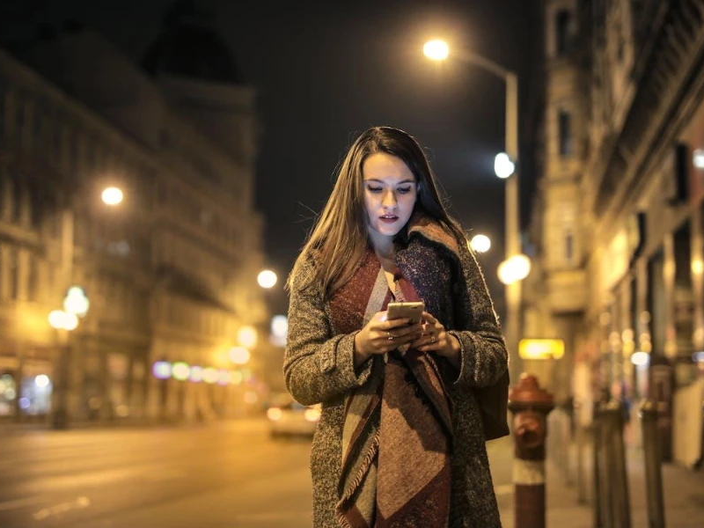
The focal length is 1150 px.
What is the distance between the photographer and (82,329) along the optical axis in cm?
5651

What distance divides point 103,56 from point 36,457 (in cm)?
4797

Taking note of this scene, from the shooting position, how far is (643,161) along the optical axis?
2678 centimetres

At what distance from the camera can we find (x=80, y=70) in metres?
66.6

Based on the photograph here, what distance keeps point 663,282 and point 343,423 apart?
23.9 metres

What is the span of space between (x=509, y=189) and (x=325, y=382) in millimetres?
24771

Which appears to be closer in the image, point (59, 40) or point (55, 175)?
point (55, 175)

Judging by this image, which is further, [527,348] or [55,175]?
[55,175]

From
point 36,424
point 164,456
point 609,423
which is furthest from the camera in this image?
point 36,424

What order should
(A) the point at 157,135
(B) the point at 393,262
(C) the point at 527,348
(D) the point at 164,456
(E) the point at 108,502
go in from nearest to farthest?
(B) the point at 393,262 < (E) the point at 108,502 < (C) the point at 527,348 < (D) the point at 164,456 < (A) the point at 157,135

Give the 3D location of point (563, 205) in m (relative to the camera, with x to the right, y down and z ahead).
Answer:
(8.48, -2.35, 46.30)

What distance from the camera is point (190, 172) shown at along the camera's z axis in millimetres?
77778

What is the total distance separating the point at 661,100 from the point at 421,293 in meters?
21.2

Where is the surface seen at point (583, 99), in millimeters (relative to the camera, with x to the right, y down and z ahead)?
(9013, -6404, 45084)

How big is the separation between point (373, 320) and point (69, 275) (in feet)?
145

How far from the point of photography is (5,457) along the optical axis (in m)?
22.1

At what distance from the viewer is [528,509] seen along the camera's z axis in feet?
21.7

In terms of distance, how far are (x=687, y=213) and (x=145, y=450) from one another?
43.0 ft

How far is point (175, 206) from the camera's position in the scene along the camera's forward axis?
75.1 meters

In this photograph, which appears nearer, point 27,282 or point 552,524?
point 552,524

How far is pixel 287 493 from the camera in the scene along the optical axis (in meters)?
15.0

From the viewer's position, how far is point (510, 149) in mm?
27739

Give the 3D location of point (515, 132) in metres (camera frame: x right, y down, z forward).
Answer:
(3.97, -3.20, 28.12)
